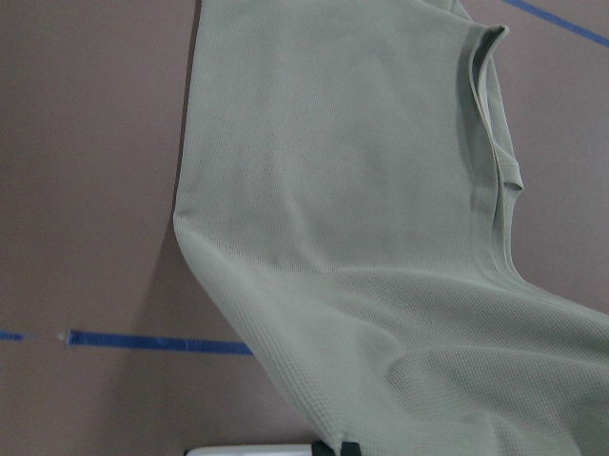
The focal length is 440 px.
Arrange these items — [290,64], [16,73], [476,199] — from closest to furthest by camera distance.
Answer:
1. [16,73]
2. [290,64]
3. [476,199]

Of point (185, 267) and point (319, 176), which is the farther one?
point (319, 176)

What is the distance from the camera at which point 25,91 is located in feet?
1.07

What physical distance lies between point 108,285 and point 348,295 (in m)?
0.20

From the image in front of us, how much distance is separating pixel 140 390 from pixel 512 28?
0.52 m

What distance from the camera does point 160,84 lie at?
36.0cm

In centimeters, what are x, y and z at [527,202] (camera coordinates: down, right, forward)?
(-3.1, 24.5, 48.8)

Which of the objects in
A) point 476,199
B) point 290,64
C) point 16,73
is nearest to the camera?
point 16,73

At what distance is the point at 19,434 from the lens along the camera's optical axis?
0.32 meters

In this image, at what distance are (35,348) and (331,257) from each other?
244mm

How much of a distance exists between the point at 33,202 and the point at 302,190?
0.21 metres

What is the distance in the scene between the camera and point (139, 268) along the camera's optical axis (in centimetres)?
35.2

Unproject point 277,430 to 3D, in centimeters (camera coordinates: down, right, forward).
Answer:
(17.6, -2.4, 38.8)

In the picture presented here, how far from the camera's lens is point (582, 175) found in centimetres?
51.7

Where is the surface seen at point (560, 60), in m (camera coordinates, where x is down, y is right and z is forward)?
(-0.196, 0.295, 0.508)

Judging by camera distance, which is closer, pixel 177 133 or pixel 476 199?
pixel 177 133

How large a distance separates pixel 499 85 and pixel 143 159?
1.220ft

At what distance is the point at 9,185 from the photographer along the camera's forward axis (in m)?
0.32

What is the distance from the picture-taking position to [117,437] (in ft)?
1.13

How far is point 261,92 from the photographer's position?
0.39 m

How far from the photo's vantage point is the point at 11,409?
0.32 meters

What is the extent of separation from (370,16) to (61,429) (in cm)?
44.2

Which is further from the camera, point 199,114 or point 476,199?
point 476,199
